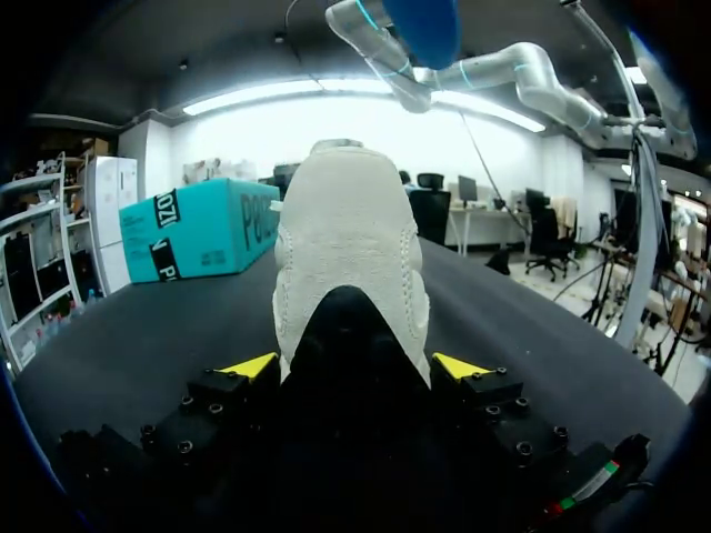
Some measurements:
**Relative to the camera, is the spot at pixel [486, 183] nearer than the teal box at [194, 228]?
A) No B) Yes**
A) No

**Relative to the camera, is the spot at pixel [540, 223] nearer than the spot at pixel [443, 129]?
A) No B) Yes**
B) Yes

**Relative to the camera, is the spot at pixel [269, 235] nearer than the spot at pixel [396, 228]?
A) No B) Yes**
A) No

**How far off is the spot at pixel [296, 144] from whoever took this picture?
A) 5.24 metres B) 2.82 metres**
B) 2.82 metres

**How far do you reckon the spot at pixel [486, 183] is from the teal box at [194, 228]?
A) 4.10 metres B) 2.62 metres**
A) 4.10 metres

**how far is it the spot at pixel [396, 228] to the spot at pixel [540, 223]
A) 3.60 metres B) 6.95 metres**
A) 3.60 metres

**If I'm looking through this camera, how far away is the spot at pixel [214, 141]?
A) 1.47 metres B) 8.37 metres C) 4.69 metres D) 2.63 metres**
D) 2.63 metres

